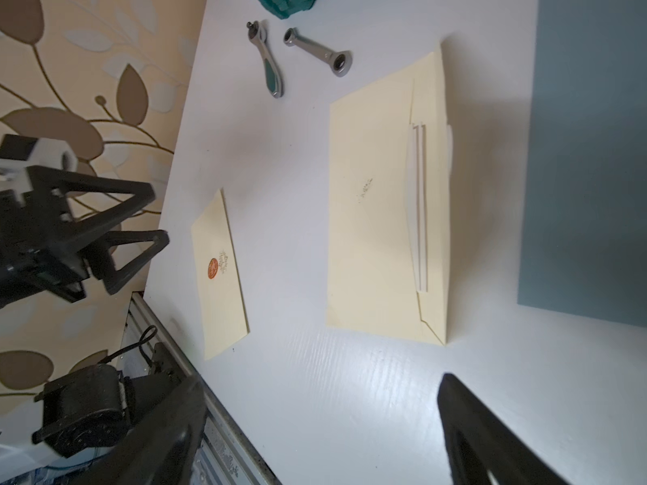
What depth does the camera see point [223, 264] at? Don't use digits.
forty centimetres
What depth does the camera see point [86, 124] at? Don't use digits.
fifty-three centimetres
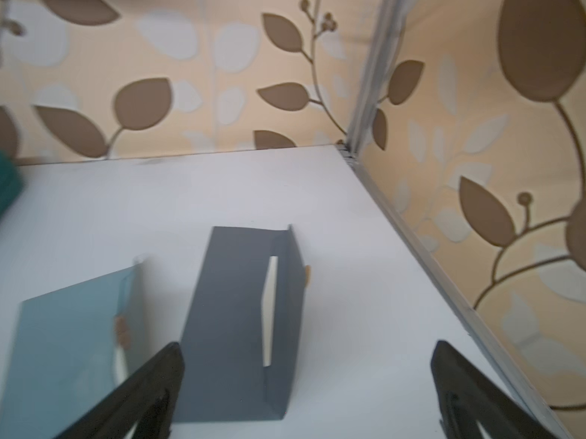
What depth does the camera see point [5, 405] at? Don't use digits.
twenty-four centimetres
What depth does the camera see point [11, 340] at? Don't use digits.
twenty-seven centimetres
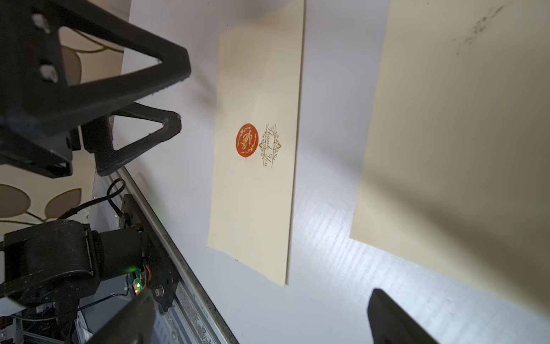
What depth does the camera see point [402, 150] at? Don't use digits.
fifteen centimetres
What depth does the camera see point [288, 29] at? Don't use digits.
twenty centimetres
